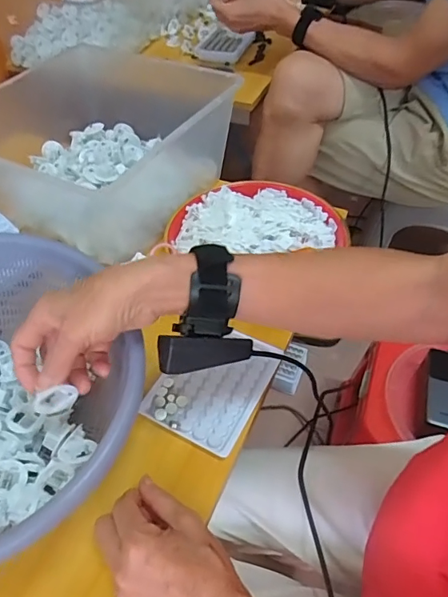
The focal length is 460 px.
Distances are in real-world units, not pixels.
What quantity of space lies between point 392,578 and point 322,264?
0.24m

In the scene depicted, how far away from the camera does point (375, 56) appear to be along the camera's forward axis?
0.78 meters

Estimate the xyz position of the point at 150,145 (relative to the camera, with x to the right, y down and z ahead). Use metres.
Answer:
(-0.113, -0.232, 0.691)

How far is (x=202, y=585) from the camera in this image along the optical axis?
0.31m

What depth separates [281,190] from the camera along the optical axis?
2.095 ft

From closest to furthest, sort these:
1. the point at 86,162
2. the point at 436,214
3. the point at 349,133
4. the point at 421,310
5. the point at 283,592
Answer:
the point at 421,310 → the point at 283,592 → the point at 86,162 → the point at 349,133 → the point at 436,214

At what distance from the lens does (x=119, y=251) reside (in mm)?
577

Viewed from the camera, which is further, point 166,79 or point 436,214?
point 436,214

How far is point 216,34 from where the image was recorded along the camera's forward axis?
1.00 metres

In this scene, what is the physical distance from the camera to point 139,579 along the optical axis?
1.011 ft

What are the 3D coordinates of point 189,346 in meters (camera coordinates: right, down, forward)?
(-0.027, 0.035, 0.345)

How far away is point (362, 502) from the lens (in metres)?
0.46

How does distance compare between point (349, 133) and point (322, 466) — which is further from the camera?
point (349, 133)

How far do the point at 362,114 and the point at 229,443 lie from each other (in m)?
0.71

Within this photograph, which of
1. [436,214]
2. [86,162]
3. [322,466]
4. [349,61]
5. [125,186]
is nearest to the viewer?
[322,466]

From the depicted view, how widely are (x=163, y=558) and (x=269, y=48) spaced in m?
1.02

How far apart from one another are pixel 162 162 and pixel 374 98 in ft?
1.55

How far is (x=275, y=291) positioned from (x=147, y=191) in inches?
13.27

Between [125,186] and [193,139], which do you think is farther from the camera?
[193,139]

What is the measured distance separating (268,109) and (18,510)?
75.6 centimetres

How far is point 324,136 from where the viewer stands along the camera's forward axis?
3.012 ft

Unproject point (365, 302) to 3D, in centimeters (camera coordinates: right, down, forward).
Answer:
(9.7, 0.2, 32.7)

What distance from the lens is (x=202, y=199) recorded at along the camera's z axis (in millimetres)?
619
